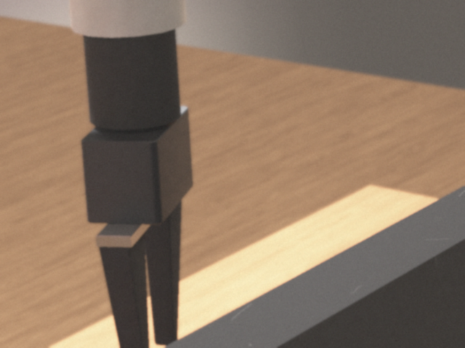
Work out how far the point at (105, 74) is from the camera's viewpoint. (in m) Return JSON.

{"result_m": 0.96}

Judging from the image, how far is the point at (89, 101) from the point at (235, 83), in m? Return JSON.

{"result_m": 4.98}

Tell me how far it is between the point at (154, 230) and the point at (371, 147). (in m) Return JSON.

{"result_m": 4.30}

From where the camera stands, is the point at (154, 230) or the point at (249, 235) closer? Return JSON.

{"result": "point at (154, 230)"}

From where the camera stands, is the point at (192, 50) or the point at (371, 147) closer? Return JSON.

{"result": "point at (371, 147)"}

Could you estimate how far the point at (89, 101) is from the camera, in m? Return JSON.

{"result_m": 0.98}

